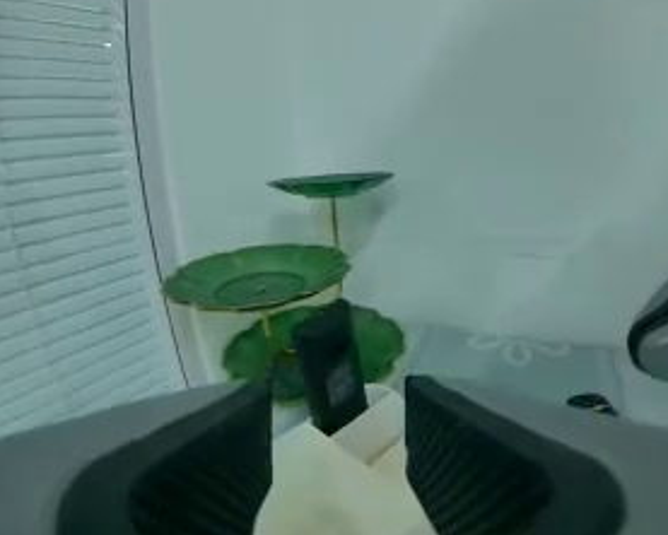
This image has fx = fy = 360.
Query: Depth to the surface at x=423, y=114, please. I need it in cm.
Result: The depth is 50.3 cm.
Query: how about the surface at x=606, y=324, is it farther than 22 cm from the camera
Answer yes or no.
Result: yes
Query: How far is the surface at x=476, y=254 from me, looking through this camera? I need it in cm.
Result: I'd estimate 53.1 cm.
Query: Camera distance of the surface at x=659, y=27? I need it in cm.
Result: 29.5 cm from the camera.
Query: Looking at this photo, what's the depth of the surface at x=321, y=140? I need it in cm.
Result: The depth is 61.1 cm.
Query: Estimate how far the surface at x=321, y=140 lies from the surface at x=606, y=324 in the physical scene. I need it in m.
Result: Straight line: 0.539 m.
